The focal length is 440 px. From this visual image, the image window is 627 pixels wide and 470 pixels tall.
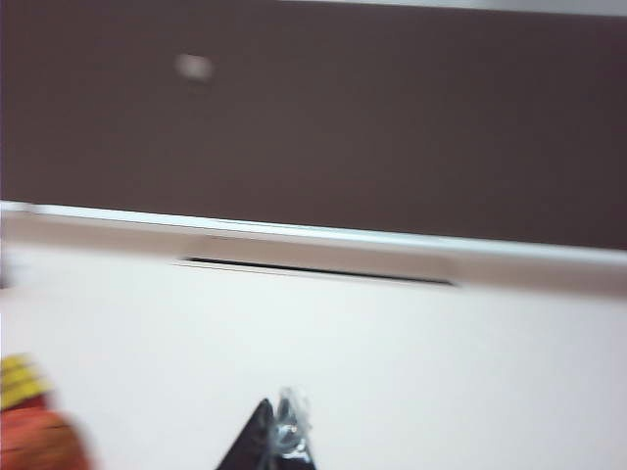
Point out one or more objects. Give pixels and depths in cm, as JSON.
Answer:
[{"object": "cube", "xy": [23, 377], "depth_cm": 29.4}, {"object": "orange-red fruit", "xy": [36, 441], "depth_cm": 23.2}]

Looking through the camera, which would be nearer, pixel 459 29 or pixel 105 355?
pixel 105 355

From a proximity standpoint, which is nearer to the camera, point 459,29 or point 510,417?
point 510,417

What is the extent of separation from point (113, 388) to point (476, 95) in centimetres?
56.6

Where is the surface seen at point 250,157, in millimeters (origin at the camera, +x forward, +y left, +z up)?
(690, 107, 118)

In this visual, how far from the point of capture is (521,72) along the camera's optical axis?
60.9cm

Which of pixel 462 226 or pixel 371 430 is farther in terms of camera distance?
pixel 462 226

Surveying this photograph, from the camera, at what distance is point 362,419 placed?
0.355 metres

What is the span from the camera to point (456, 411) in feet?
1.211

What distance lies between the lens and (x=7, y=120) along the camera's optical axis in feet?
2.324

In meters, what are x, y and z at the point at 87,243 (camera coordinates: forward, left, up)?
(0.663, 0.343, -0.015)

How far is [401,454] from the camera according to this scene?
0.324 meters

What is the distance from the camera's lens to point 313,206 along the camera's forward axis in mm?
709

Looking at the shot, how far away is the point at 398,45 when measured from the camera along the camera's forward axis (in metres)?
0.612

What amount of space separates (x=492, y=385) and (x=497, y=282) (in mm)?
234

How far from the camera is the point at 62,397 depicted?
0.360m

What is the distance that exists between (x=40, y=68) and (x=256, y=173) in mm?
357

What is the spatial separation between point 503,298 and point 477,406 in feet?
0.745
